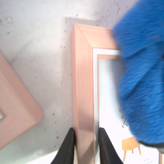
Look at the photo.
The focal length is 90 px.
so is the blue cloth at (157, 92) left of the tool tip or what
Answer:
No
